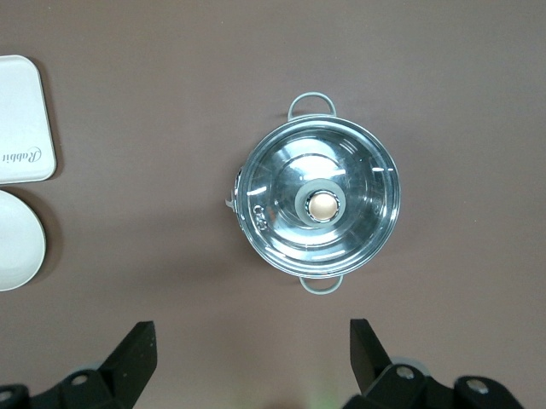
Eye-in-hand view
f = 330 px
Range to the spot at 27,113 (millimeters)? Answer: Maybe 592 mm.
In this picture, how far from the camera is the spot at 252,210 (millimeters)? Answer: Somewhere near 522 mm.
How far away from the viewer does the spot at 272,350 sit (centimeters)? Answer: Its depth is about 66.8 cm.
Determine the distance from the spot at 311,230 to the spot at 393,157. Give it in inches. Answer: Best guess: 8.1 in.
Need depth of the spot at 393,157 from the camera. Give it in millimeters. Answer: 604 mm from the camera.
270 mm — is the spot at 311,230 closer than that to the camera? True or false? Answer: False
